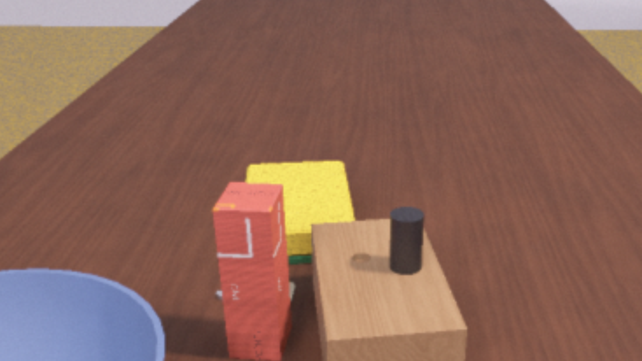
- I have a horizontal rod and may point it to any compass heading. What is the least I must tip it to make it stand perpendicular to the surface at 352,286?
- 90 degrees
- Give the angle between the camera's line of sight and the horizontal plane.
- 24 degrees
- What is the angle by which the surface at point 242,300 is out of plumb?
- 0 degrees
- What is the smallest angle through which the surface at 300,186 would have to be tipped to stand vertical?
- 90 degrees
